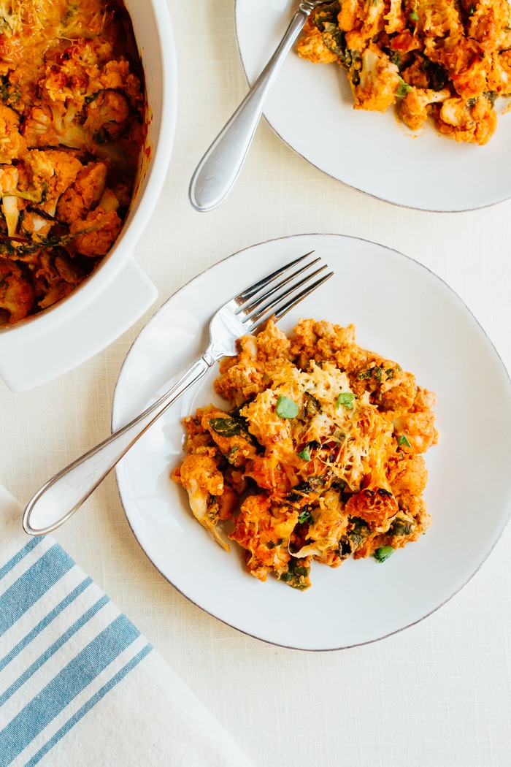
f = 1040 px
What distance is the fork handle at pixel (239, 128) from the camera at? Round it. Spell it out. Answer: twenty inches
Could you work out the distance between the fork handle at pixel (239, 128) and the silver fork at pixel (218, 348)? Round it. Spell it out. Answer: four inches
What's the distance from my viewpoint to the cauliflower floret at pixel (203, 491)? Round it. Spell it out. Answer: twenty inches
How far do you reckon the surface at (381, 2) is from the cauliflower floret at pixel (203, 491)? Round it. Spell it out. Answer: ten inches
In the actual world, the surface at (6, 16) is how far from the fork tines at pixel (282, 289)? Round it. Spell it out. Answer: seven inches
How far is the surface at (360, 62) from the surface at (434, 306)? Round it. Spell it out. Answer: five inches
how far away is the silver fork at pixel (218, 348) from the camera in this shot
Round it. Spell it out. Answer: twenty-one inches
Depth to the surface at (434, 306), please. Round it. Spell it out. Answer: twenty-two inches
